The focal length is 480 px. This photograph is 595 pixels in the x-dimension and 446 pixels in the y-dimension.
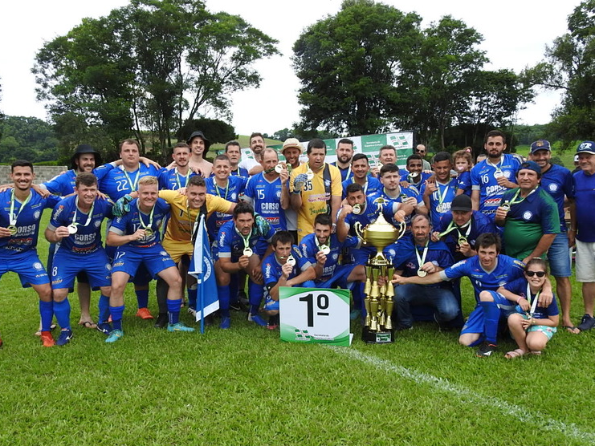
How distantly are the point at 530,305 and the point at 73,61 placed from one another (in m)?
37.0

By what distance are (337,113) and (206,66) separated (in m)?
10.3

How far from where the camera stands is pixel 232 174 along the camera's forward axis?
20.8ft

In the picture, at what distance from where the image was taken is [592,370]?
4.03m

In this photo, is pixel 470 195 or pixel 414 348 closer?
pixel 414 348

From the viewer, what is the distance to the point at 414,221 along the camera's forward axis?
5.16 meters

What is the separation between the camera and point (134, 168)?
574 cm

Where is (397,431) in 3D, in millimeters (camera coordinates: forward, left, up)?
(3122, -659, -1373)

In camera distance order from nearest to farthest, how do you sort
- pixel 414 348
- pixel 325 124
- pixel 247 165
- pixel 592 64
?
pixel 414 348, pixel 247 165, pixel 592 64, pixel 325 124

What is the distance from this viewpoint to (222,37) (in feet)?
111

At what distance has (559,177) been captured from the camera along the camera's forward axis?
5152mm

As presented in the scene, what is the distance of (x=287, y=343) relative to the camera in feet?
15.7

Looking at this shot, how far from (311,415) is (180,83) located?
34254 millimetres

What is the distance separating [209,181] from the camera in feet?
19.5

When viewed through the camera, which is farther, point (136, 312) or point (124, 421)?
point (136, 312)

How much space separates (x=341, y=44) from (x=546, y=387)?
34.2 metres

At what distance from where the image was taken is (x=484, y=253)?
15.0 ft

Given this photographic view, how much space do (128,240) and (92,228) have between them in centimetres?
43

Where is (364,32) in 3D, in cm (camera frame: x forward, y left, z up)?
(3505, -480, 1380)

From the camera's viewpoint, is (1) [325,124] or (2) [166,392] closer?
(2) [166,392]

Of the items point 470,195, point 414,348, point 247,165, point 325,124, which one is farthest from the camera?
point 325,124

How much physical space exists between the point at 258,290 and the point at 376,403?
8.08 feet

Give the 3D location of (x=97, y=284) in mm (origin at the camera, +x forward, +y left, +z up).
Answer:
(5127, 2190, -672)
